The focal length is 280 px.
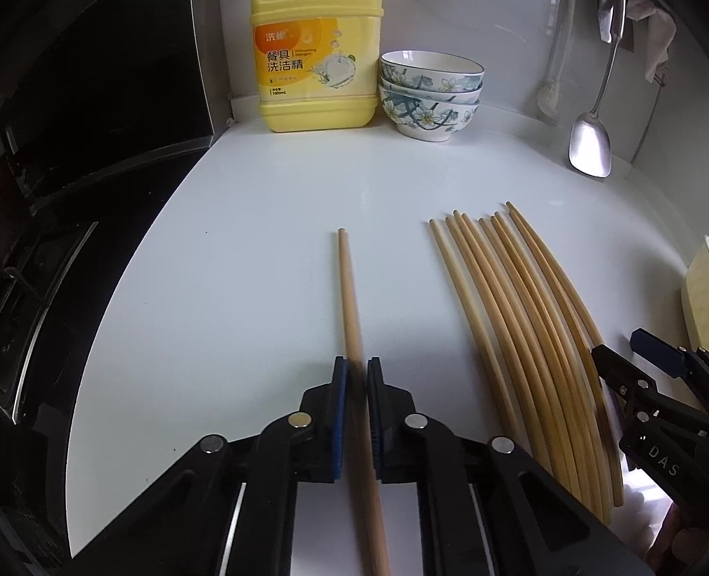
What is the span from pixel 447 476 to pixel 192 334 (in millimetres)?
142

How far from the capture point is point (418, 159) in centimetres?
25.8

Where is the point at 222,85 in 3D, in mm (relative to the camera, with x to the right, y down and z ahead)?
(-179, -275, 278)

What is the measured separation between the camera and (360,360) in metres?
0.132

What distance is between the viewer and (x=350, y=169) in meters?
0.240

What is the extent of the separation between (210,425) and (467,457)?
0.111 meters

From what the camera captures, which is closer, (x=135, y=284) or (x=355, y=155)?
(x=135, y=284)

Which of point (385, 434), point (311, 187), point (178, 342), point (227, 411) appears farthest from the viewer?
point (311, 187)

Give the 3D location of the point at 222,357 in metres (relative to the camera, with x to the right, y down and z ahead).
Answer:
(-0.068, 0.035, 0.131)

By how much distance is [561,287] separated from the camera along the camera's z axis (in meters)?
0.161

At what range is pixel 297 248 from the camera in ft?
0.584

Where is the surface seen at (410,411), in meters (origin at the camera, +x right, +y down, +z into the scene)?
(0.019, 0.041, 0.086)

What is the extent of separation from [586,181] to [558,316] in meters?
0.307

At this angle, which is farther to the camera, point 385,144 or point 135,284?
point 385,144

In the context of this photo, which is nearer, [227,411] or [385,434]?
[385,434]

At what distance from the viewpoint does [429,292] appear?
0.521 feet

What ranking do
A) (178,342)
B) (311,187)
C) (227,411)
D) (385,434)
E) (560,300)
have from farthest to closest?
(311,187), (560,300), (178,342), (227,411), (385,434)

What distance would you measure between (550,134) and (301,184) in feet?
1.350

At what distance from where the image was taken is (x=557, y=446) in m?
0.098

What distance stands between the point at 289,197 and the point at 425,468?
0.205 meters

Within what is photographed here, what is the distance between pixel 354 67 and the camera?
234 millimetres

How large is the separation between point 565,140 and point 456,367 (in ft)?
1.506

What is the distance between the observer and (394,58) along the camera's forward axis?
0.248 meters
